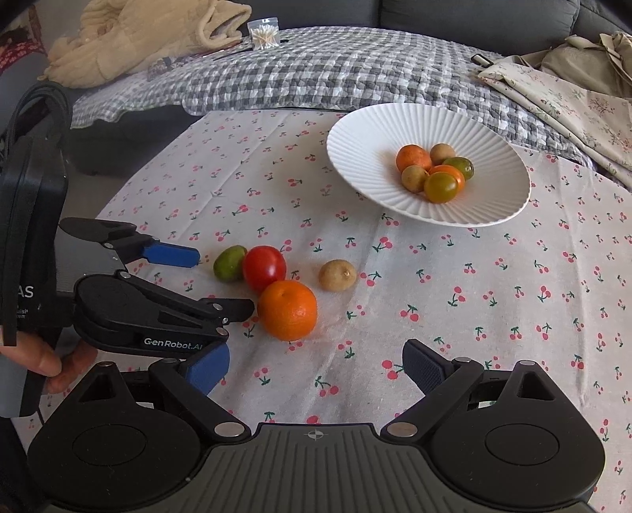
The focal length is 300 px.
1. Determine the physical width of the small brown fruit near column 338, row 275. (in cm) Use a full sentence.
Measured across, the small brown fruit near column 338, row 275 comes to 3.0 centimetres.
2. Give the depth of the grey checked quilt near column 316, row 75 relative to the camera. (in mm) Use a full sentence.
In camera coordinates, the grey checked quilt near column 316, row 75 has a depth of 405 millimetres.
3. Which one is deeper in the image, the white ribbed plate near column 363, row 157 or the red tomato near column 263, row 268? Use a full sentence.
Between the white ribbed plate near column 363, row 157 and the red tomato near column 263, row 268, the one that lies farther from the camera is the white ribbed plate.
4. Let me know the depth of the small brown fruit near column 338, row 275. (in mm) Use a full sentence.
Relative to the camera, the small brown fruit near column 338, row 275 sits at a depth of 219 millimetres.
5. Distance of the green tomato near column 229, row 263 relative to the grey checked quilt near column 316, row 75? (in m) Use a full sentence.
The distance of the grey checked quilt near column 316, row 75 from the green tomato near column 229, row 263 is about 0.364 metres.
